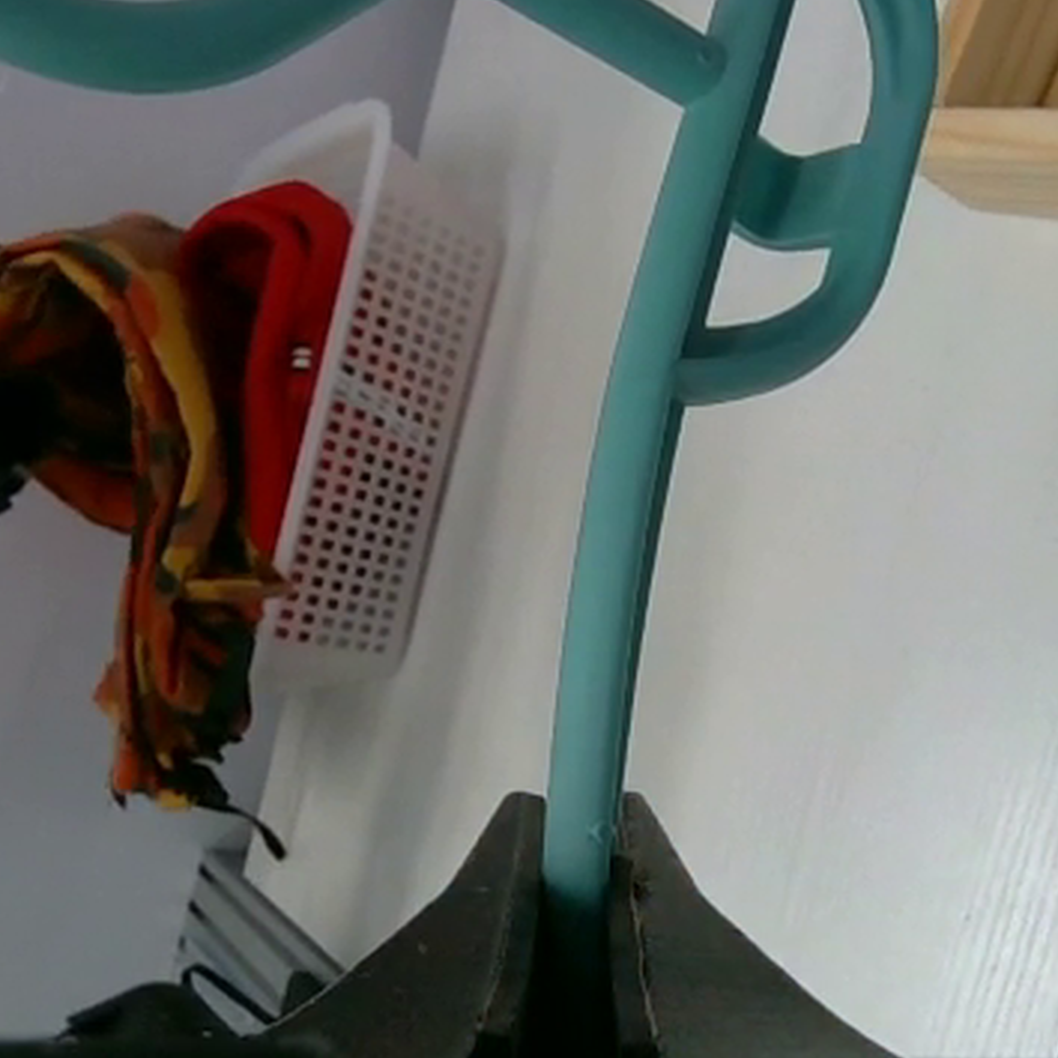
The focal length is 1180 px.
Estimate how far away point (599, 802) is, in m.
0.11
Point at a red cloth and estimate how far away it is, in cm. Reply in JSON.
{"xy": [261, 264], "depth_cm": 60.6}
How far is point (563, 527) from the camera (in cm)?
60.2
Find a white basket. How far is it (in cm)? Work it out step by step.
Location: (419, 270)
Edge pixels: (367, 102), (384, 673)
Apparent size = sqrt((384 - 367)^2 + (673 - 102)^2) = 571 px
Real size: about 31.7 cm
Distance = focal length * real size / apparent size = 1180 * 31.7 / 571 = 65.5 cm
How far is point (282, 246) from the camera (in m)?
0.58
